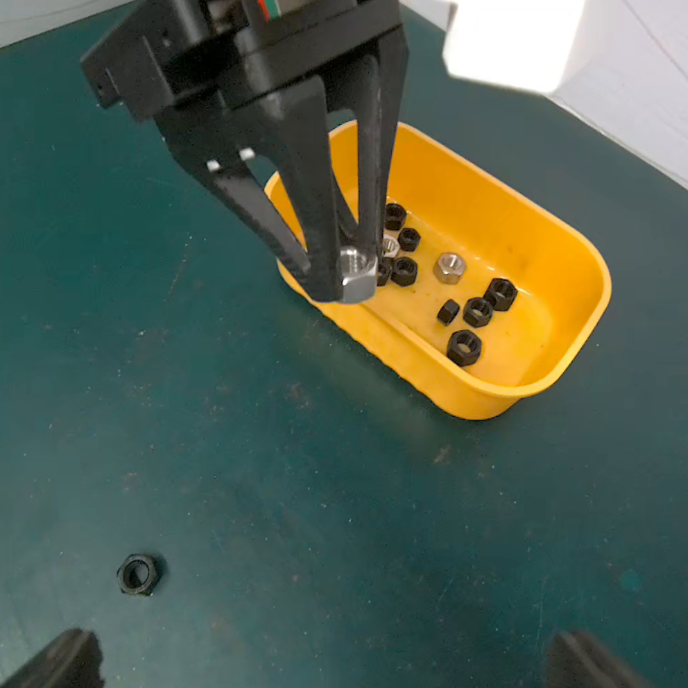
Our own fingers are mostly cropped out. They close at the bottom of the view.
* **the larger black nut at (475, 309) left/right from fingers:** 132 mm to the right.
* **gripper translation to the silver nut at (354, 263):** 15 mm to the right; 45 mm up; 139 mm forward.
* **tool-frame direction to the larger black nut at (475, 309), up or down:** Down.
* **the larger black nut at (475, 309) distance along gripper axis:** 325 mm.
